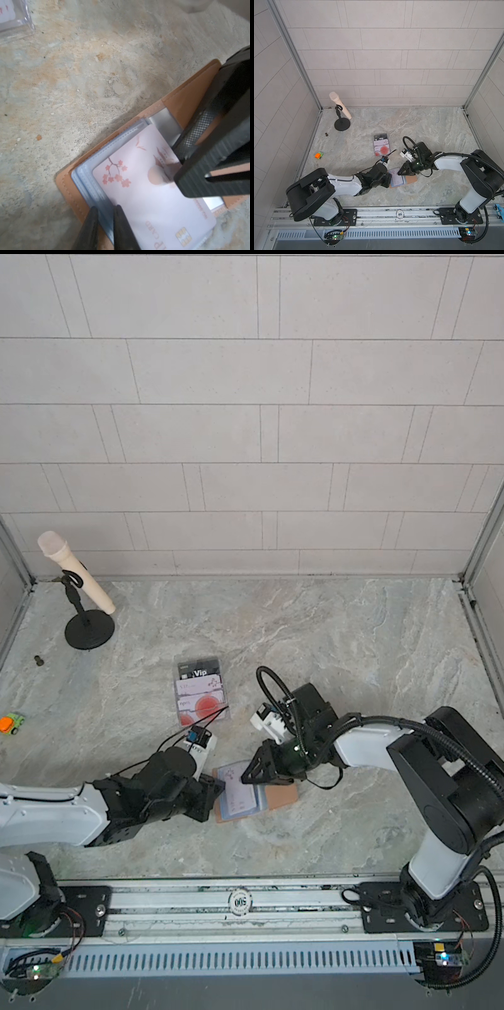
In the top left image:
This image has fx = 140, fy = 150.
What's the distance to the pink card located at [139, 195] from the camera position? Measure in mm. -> 94 millimetres
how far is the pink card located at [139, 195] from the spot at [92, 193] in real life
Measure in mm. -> 31 millimetres
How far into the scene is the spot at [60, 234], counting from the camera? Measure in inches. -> 3.0 inches
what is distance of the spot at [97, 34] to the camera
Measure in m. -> 0.128 metres
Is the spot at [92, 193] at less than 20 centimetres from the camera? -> Yes
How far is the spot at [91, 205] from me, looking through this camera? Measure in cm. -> 8.8 centimetres
